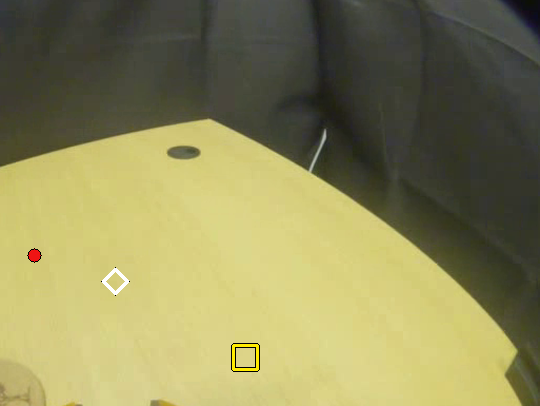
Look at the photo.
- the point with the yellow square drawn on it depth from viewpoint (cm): 23
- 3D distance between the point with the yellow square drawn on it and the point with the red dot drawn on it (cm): 23
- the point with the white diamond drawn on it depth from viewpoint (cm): 26
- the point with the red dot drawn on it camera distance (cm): 27
